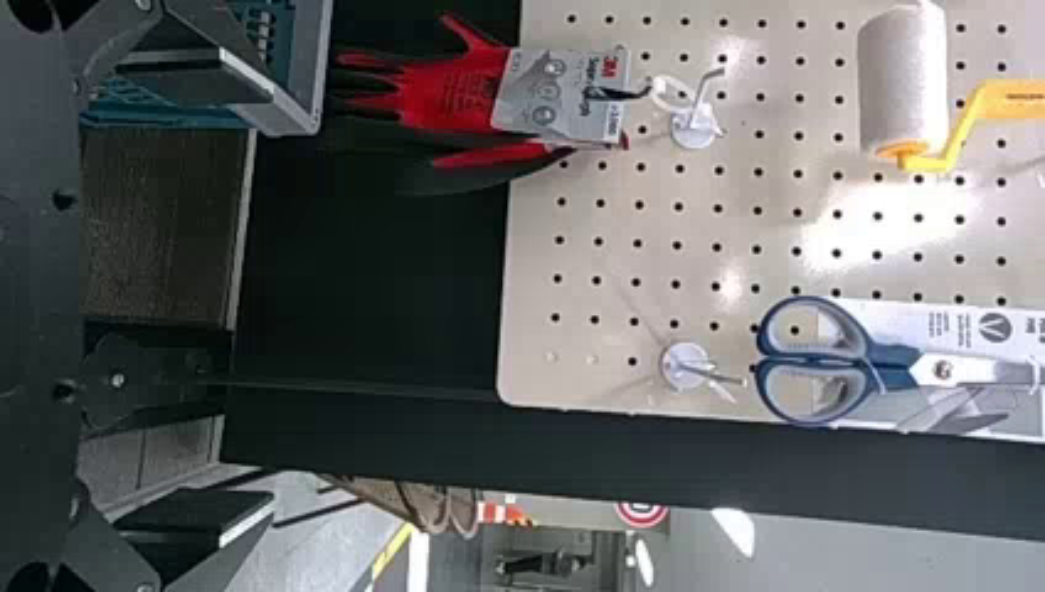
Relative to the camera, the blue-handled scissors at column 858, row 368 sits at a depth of 0.30 m.
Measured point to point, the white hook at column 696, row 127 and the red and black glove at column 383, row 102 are 0.22 m apart.
